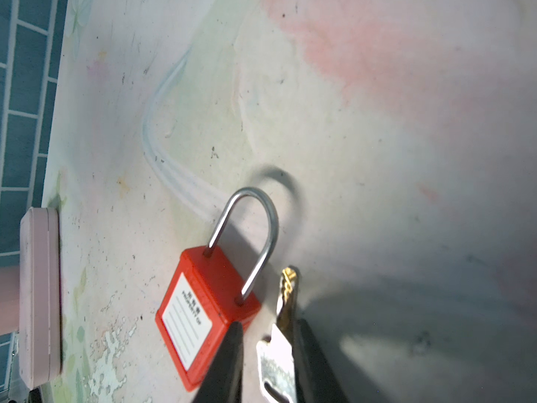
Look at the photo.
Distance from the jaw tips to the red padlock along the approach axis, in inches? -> 0.5
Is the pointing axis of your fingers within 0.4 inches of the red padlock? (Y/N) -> N
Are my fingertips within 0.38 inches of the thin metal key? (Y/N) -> N
